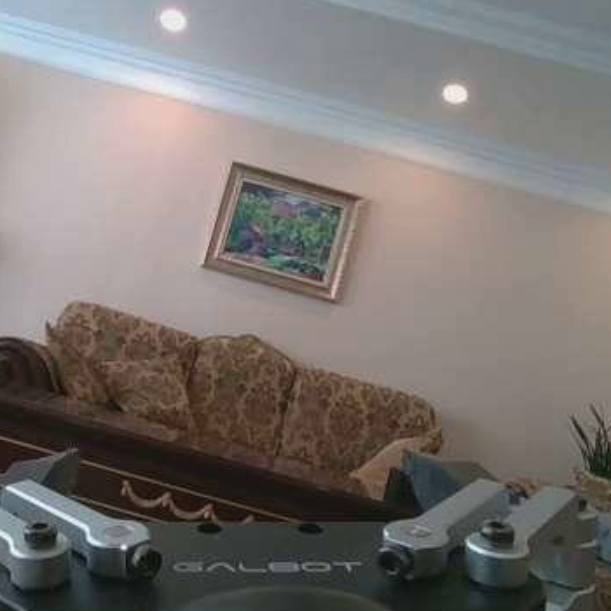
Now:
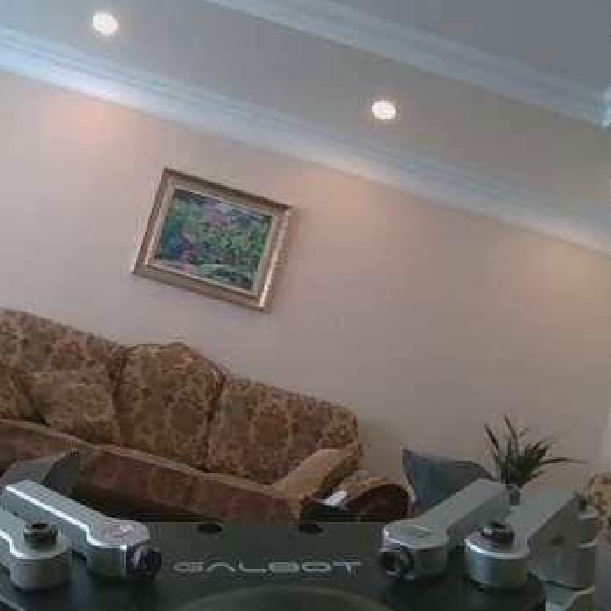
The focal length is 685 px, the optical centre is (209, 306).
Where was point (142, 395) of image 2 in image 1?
[214, 385]
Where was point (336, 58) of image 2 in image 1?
[406, 40]
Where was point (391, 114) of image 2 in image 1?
[463, 97]
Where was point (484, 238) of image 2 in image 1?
[564, 224]
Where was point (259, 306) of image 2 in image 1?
[330, 297]
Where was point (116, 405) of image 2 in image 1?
[189, 395]
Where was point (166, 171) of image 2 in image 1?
[235, 165]
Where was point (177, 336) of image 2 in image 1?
[248, 327]
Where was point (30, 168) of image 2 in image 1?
[101, 166]
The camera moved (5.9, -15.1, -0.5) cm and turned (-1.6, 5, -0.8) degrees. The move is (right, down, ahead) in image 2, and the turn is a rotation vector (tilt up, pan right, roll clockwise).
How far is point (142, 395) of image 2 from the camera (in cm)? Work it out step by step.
Match in image 1: (214, 385)
Lens distortion: small
Without the rotation = (214, 385) rotated by (1.6, -5, 0.8) degrees = (153, 366)
Disparity in y = 366 − 395 = -29 px
Pixels from centre = 366 − 306 = 60 px
Depth = (focal length × move down − pixels from centre × move ahead) ÷ disparity = (685 × (-15.1) − 60 × (-0.5)) ÷ (-29) = (-10343.5 − (-30)) ÷ (-29) = -10313.5 ÷ (-29) = 355.6 cm
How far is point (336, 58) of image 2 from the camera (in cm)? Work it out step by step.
Match in image 1: (406, 40)
Lens distortion: small
Without the rotation = (406, 40) rotated by (1.6, -5, 0.8) degrees = (348, 26)
Disparity in y = 26 − 58 = -32 px
Pixels from centre = 26 − 306 = -280 px
Depth = (focal length × move down − pixels from centre × move ahead) ÷ disparity = (685 × (-15.1) − (-280) × (-0.5)) ÷ (-32) = (-10343.5 − 140) ÷ (-32) = -10483.5 ÷ (-32) = 327.6 cm
